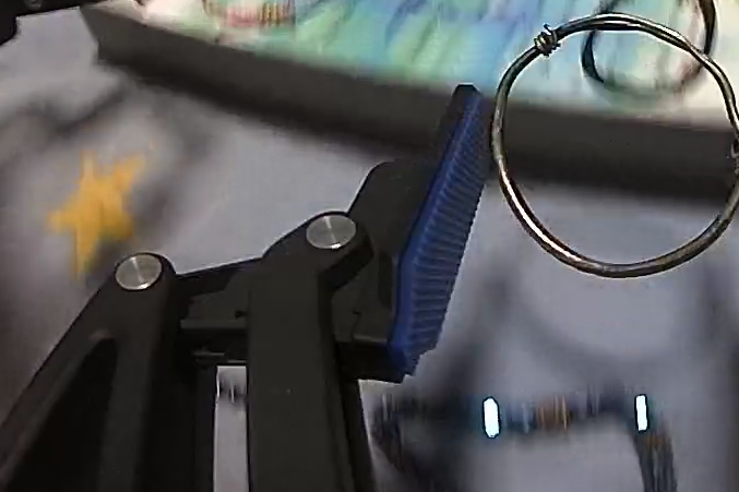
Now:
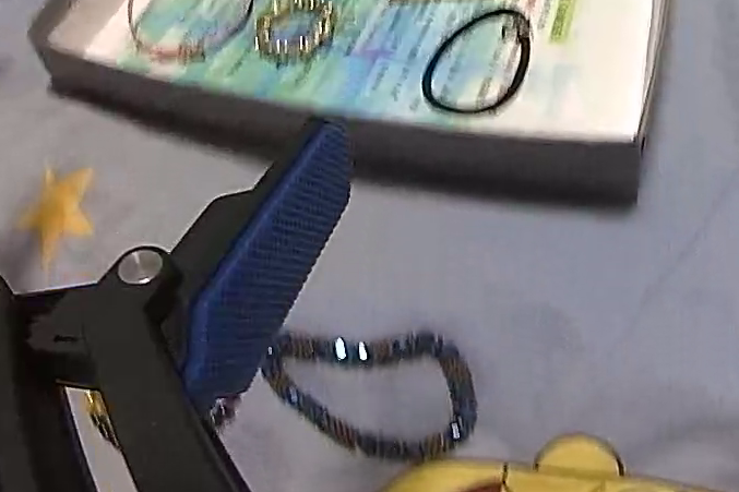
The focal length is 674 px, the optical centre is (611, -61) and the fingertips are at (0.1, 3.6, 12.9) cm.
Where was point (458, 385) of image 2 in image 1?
[653, 454]
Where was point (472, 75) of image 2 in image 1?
[644, 46]
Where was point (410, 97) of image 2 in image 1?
[567, 73]
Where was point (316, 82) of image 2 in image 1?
[440, 51]
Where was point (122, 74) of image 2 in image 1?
[189, 41]
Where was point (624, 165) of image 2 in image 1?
out of view
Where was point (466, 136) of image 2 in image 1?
[648, 122]
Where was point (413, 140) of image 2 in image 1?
[577, 126]
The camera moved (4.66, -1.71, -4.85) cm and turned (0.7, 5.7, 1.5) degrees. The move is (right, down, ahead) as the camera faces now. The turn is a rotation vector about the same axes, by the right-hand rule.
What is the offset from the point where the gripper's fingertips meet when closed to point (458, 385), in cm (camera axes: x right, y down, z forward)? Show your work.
In image 1: (653, 454)
Lens distortion: too large to triangulate
Depth by eye ≈ 16.4 cm
Right of the camera ≈ -4.5 cm
Down from the camera ≈ 13.2 cm
Offset = (right, down, depth) − fingertips = (-4.5, 13.2, 16.4) − (0.1, 3.6, 12.9) = (-4.6, 9.6, 3.5) cm
Would the fingertips close on that exact spot? no
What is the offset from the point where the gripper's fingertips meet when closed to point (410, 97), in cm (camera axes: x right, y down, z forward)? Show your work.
In image 1: (567, 73)
Lens distortion: too large to triangulate
Depth by eye ≈ 25.4 cm
Right of the camera ≈ -8.0 cm
Down from the camera ≈ 6.3 cm
Offset = (right, down, depth) − fingertips = (-8.0, 6.3, 25.4) − (0.1, 3.6, 12.9) = (-8.1, 2.7, 12.5) cm
Would the fingertips close on that exact spot? no
